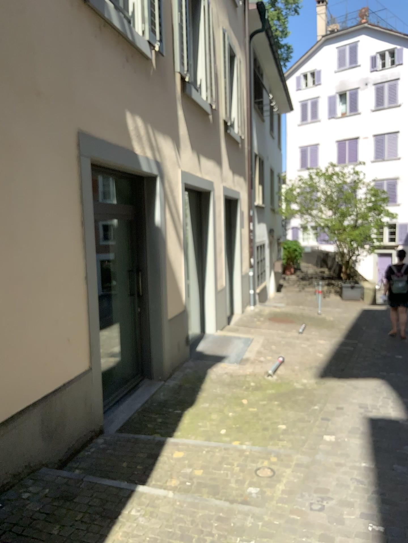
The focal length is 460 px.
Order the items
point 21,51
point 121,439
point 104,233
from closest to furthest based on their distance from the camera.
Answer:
point 21,51, point 121,439, point 104,233

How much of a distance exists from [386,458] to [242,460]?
3.50 ft

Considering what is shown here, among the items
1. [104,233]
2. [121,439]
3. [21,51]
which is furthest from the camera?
[104,233]

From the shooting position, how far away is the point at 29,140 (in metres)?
3.02

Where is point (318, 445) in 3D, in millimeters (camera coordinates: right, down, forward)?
(897, 1385, 3609)

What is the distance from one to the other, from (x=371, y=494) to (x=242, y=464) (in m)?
0.89

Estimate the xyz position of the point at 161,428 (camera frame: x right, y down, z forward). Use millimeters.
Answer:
(-388, 1421, 4098)

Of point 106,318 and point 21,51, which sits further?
point 106,318

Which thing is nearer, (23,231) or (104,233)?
(23,231)

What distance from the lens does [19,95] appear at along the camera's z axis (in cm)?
291

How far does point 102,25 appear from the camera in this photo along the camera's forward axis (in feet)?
13.3

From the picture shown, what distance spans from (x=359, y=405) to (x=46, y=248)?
336 centimetres

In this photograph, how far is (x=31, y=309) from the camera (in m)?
3.05

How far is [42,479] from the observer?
292 cm

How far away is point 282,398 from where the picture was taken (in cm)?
487

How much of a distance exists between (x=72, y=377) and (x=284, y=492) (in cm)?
174

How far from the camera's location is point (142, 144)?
4922 mm

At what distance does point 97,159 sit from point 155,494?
2.69m

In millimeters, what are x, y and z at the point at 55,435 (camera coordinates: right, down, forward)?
(-1061, 1172, 3250)

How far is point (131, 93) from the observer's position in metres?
4.66

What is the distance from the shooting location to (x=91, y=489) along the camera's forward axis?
2.83 m

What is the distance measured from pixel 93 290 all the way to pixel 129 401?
61.0 inches

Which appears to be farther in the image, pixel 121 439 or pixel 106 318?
pixel 106 318
